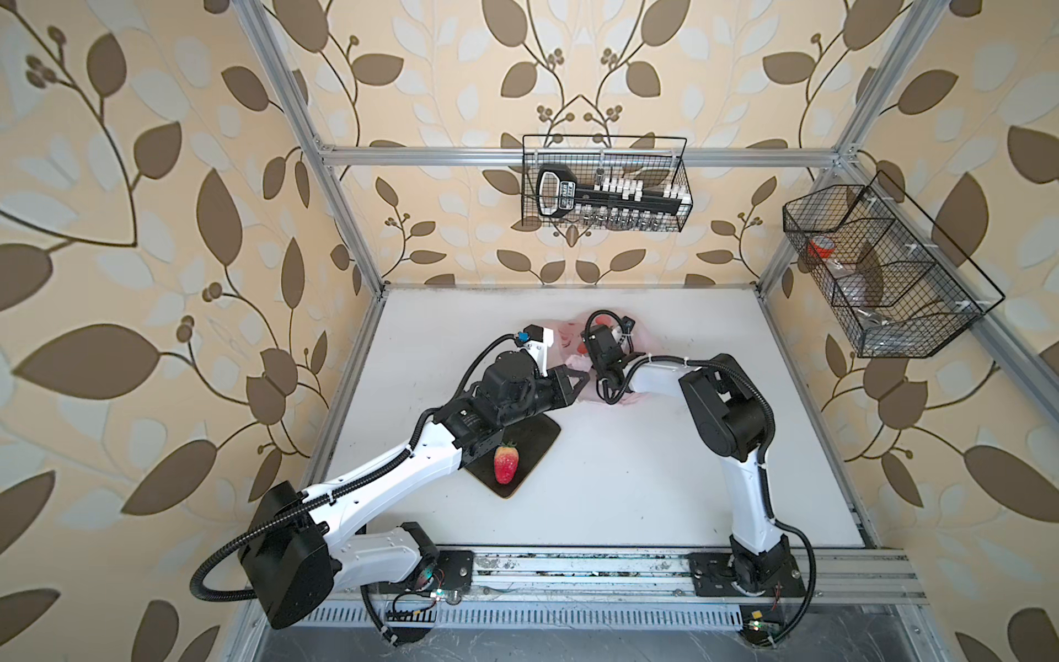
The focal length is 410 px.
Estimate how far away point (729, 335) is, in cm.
112.3
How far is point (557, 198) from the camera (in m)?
0.876
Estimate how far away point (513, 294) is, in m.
1.218
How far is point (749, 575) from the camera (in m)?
0.653
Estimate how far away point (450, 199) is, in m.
1.041
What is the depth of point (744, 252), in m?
1.177
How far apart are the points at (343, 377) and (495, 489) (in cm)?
54.6
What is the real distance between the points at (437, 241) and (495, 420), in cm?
71.6
